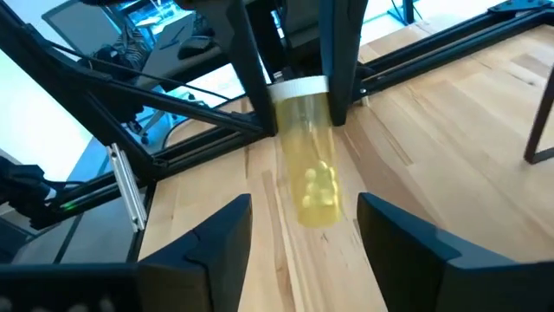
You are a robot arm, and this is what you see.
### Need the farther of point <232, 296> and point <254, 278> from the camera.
Point <254, 278>.

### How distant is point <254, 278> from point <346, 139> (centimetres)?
23.9 cm.

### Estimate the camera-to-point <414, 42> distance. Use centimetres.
51.6 cm.

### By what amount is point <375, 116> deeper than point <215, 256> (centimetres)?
38.5 cm.

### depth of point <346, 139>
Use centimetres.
43.3 cm.

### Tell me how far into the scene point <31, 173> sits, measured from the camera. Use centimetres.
53.9 cm.

